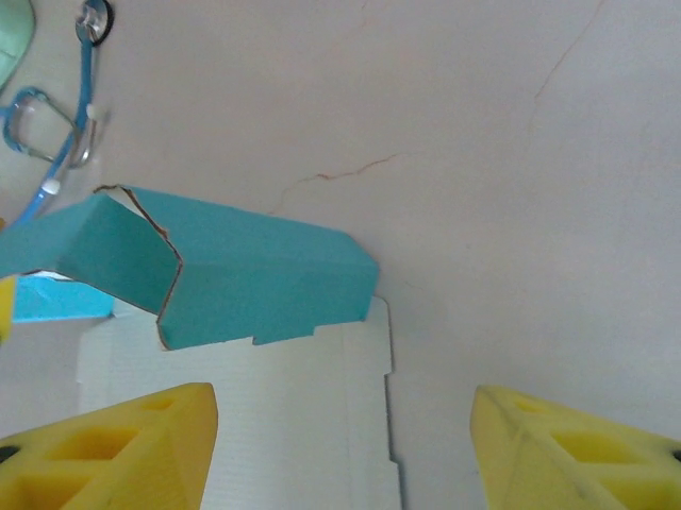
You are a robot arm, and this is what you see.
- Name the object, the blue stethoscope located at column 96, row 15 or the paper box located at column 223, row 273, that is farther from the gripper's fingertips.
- The blue stethoscope
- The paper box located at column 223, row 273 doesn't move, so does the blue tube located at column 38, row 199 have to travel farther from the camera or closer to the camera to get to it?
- Closer
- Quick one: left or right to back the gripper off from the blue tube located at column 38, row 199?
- Right
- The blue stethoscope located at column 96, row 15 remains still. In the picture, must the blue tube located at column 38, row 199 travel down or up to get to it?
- Up
